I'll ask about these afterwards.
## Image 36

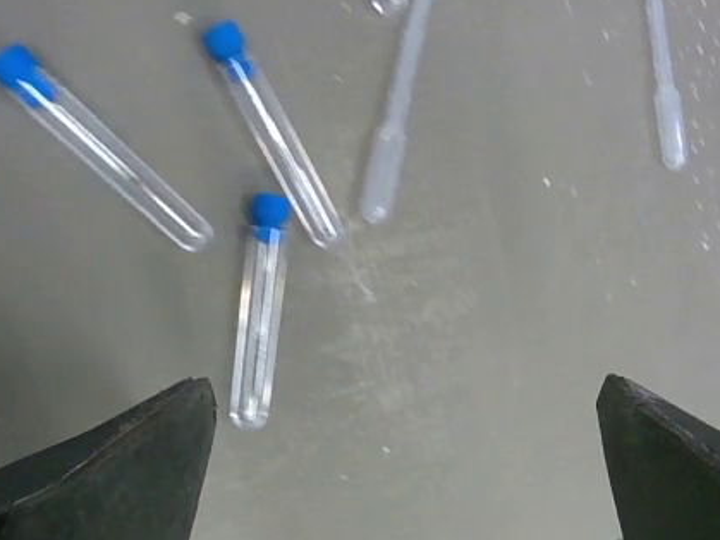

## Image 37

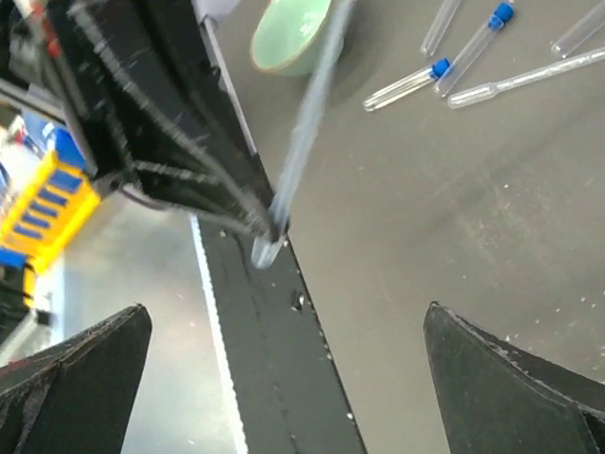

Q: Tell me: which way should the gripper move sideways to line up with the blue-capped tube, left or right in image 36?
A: left
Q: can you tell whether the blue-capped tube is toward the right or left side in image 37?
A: right
